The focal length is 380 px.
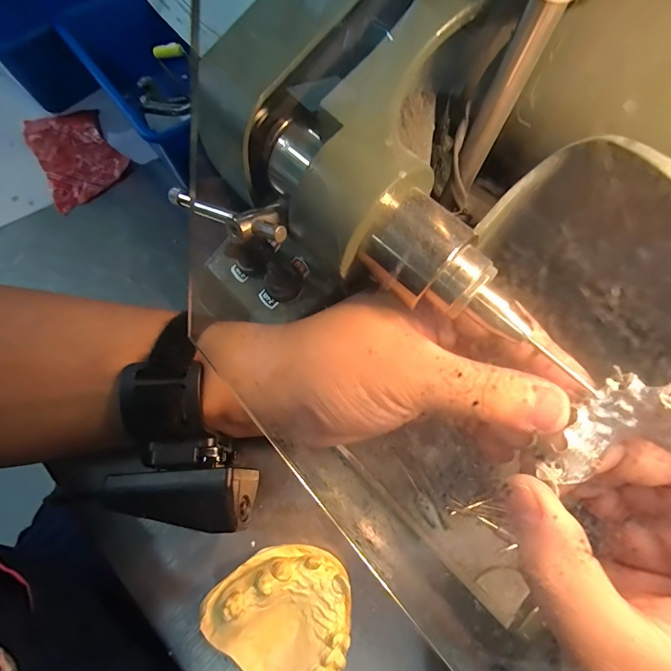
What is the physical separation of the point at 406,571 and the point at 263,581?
0.264ft

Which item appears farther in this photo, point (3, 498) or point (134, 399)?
point (3, 498)

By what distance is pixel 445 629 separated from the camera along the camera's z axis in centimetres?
20.2

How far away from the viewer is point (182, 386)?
171 millimetres

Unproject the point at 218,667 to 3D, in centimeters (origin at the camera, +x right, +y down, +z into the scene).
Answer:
(-6.2, 17.6, 20.3)

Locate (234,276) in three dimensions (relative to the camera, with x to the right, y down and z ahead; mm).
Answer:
(-55, -32, 209)

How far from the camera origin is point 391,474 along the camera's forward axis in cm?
21.6

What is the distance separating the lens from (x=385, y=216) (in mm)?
143

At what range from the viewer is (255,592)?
186mm

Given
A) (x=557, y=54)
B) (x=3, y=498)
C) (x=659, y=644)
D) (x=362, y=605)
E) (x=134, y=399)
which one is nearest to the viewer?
(x=659, y=644)

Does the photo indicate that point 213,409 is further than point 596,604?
Yes

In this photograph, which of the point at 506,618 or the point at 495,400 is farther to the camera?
the point at 506,618

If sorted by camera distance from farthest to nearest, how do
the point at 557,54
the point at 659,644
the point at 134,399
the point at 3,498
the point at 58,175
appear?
1. the point at 3,498
2. the point at 58,175
3. the point at 134,399
4. the point at 557,54
5. the point at 659,644

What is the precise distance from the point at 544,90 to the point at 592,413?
12.2 cm

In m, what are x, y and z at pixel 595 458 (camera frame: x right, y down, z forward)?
(0.090, 0.043, 0.132)

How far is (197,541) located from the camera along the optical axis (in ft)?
0.734

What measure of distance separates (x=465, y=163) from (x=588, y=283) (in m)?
0.079

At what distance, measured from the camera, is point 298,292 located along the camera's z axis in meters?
0.199

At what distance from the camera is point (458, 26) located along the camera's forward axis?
14.0cm

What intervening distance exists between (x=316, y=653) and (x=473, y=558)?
9.0 centimetres

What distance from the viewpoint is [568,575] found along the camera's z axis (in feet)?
0.380

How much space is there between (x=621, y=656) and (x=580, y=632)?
0.010m

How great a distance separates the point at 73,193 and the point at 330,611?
34.3 centimetres
